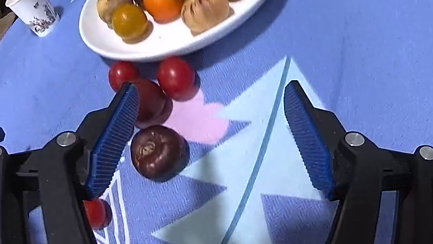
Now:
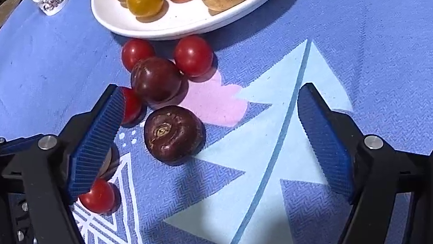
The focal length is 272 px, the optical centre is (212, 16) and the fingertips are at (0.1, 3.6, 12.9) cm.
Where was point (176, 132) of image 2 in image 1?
[160, 150]
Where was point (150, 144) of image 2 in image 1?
[136, 162]
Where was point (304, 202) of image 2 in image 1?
[284, 216]
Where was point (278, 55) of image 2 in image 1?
[258, 73]
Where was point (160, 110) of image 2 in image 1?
[145, 130]
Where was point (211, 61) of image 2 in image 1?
[193, 81]
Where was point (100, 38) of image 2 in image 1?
[88, 60]
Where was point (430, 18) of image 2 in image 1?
[412, 28]
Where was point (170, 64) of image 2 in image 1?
[154, 85]
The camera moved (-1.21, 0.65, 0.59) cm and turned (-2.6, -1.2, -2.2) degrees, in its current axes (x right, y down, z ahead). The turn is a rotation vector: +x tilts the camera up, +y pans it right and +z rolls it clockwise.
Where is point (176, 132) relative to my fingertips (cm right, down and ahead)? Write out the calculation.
In image 1: (160, 150)
Lens distortion: too large to triangulate
Estimated depth ≈ 16.5 cm
Right of the camera ≈ -2.3 cm
Down from the camera ≈ 7.6 cm
Offset = (right, down, depth) - fingertips = (-2.3, 7.6, 16.5) - (0.1, 3.6, 12.9) = (-2.4, 4.0, 3.6) cm
Between the fingers? no
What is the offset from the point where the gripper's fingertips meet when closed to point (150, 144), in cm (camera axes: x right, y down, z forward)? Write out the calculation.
In image 1: (136, 162)
Lens distortion: too large to triangulate
Estimated depth ≈ 16.8 cm
Right of the camera ≈ -4.3 cm
Down from the camera ≈ 8.8 cm
Offset = (right, down, depth) - fingertips = (-4.3, 8.8, 16.8) - (0.1, 3.6, 12.9) = (-4.4, 5.2, 3.9) cm
Between the fingers? no
